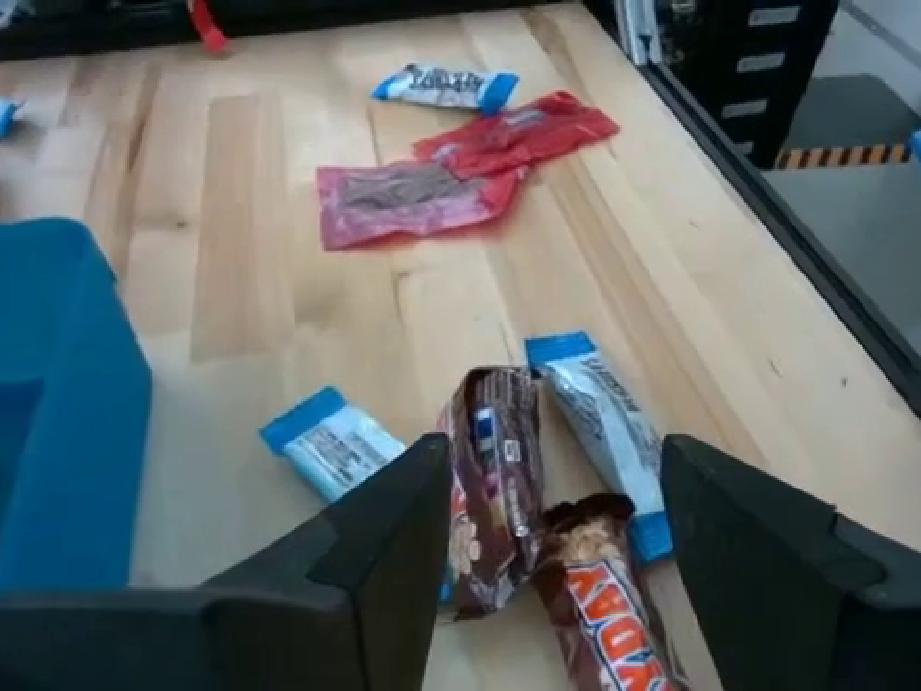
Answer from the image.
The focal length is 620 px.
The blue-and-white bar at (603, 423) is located 10.3 cm from the end effector's fingertips.
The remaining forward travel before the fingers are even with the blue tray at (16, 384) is 12.7 cm.
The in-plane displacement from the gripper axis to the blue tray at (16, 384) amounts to 20.3 cm to the left and 4.0 cm down.
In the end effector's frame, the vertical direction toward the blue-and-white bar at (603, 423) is down.
